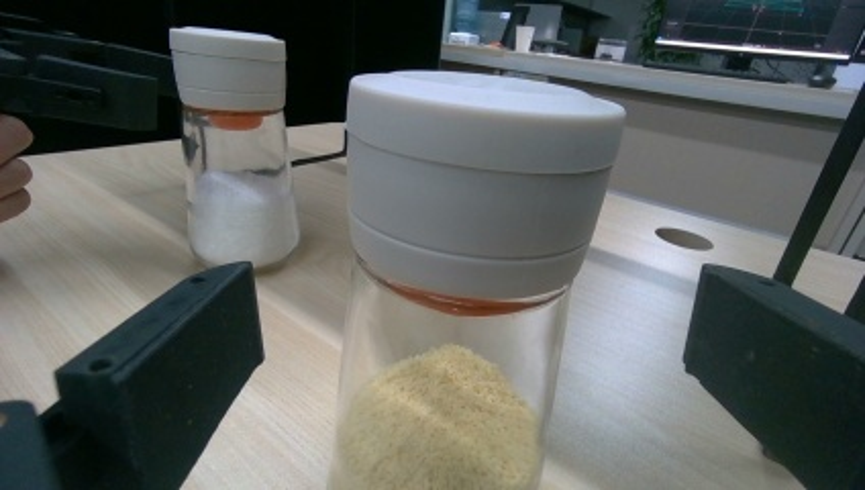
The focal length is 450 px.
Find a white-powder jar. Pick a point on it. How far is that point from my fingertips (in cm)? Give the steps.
Where the fingertips would meet: pixel (467, 271), depth: about 11.2 cm
White-powder jar: pixel (233, 154), depth: about 25.3 cm
Forward = object depth - fingertip depth = 25.3 - 11.2 = 14.1 cm
Right of the fingertips: about -12.2 cm
Down from the fingertips: about -5.9 cm
Distance = sqrt(forward^2 + right^2 + down^2) = sqrt(14.1^2 + (-12.2)^2 + (-5.9)^2) = 19.6 cm
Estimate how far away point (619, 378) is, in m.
0.22
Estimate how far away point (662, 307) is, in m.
0.29
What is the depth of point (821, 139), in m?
1.23
